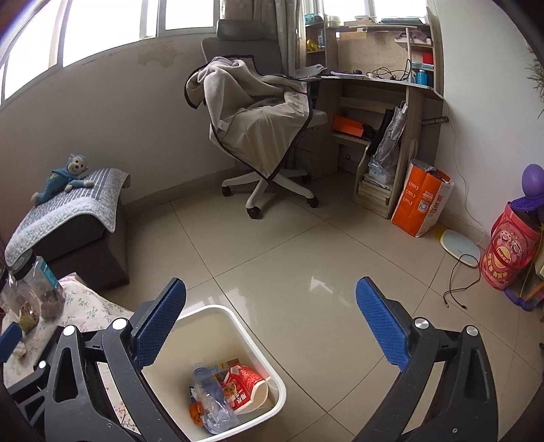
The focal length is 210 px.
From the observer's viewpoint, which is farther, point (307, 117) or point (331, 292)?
point (307, 117)

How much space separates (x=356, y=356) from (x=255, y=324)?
317mm

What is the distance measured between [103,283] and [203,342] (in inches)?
22.80

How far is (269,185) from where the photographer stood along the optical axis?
1.33 metres

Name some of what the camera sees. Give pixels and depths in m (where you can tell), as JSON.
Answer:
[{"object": "draped office chair", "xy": [262, 136], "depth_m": 0.751}, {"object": "desk", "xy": [391, 88], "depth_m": 0.830}, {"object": "orange bag", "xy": [422, 204], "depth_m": 0.780}, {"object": "cable", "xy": [451, 291]}, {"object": "bin", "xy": [237, 323], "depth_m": 0.312}]

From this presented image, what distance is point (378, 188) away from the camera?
991 mm

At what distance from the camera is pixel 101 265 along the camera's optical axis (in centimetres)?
56.4

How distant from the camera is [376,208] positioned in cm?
103.4

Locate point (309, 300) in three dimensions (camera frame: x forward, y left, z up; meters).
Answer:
(0.647, -0.121, -0.254)

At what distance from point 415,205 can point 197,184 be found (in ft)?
4.18

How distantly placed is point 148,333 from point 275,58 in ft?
4.66

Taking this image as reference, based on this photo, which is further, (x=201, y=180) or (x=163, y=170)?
(x=201, y=180)

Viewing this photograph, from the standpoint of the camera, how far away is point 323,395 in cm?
38.8

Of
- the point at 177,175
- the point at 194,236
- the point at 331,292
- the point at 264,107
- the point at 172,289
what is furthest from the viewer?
the point at 177,175

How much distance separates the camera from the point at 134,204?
1096 mm

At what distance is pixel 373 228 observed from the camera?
37.06 inches

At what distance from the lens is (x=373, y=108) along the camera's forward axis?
1037 mm

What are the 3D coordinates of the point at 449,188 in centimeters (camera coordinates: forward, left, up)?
(69.6, -81.0, 15.3)
